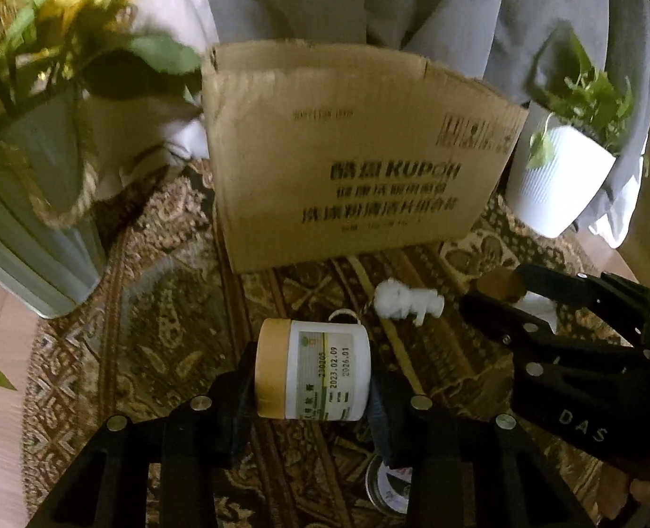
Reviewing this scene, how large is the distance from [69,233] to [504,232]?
1.362ft

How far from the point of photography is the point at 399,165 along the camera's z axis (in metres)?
0.17

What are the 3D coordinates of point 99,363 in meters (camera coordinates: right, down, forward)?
(-0.156, 0.068, 0.147)

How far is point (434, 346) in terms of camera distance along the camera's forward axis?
19.0 cm

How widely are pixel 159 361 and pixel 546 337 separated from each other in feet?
0.70

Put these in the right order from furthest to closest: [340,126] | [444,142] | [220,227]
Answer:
[220,227], [444,142], [340,126]

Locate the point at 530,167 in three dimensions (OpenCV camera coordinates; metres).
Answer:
(0.217, -0.103, 0.236)

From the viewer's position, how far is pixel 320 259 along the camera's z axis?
0.23m

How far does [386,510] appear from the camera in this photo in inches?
4.21

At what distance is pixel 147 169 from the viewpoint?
27.5 centimetres

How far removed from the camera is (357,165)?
166 millimetres

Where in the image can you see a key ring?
[408, 304]

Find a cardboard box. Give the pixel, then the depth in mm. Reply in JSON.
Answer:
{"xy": [351, 158], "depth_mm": 161}

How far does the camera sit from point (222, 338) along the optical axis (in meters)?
0.18

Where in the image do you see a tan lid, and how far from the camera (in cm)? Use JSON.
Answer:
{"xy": [273, 368], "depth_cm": 9.0}

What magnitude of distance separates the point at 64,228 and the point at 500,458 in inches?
9.39

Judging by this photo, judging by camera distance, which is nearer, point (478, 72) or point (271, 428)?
point (271, 428)

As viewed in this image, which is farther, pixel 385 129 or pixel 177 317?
pixel 177 317

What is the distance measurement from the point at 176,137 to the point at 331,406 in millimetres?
314

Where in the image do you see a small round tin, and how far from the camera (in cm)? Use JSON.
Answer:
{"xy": [387, 489], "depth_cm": 11.0}

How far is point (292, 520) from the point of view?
10.7cm
